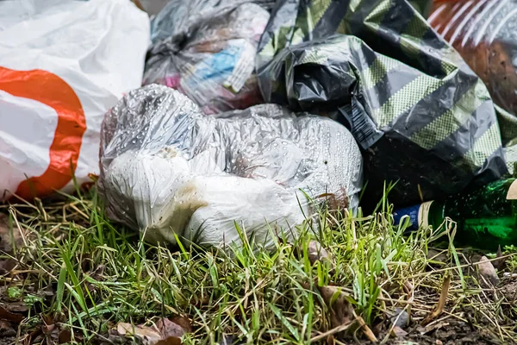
Question: Length of the dead leaf at pixel (439, 302)?
Answer: Somewhere around 0.050 m.

Question: How far off is the dead leaf at pixel (439, 302) from the plastic bag at pixel (222, 167)?
Answer: The distance is about 0.280 m.

Question: Can you estimate how long the plastic bag at pixel (222, 167) is?
Answer: That's around 0.270 m.

